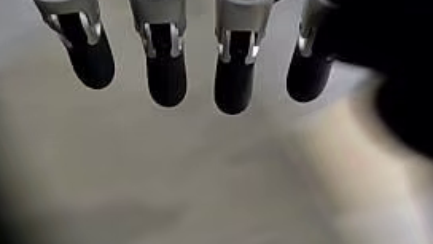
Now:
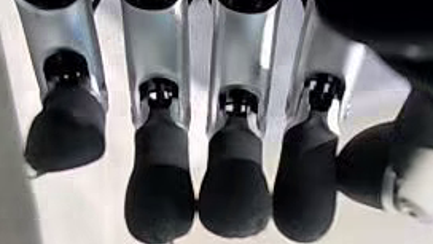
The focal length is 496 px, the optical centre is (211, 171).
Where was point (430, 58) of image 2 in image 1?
on the gripper
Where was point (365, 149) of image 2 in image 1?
on the gripper
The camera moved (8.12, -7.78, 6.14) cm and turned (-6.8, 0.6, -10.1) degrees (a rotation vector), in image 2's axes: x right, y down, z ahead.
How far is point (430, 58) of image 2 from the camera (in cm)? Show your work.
Same point in image 1: it moves with the camera, so can't triangulate
Estimated depth ≈ 6.7 cm
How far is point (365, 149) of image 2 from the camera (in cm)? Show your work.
Same point in image 1: it moves with the camera, so can't triangulate
Estimated depth ≈ 11.3 cm
